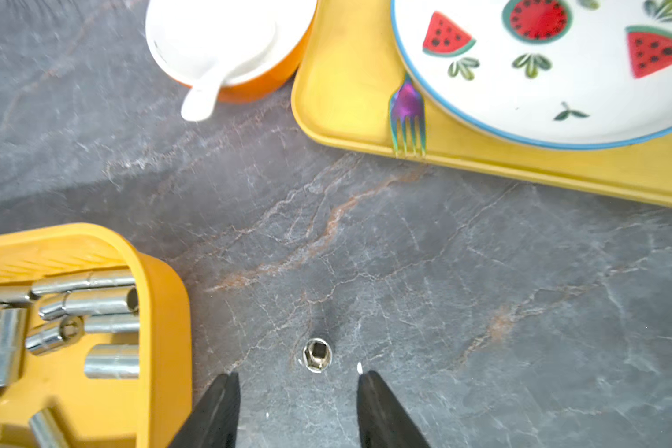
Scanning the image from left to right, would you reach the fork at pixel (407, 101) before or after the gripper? After
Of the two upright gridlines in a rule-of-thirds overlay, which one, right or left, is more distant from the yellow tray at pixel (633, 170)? Left
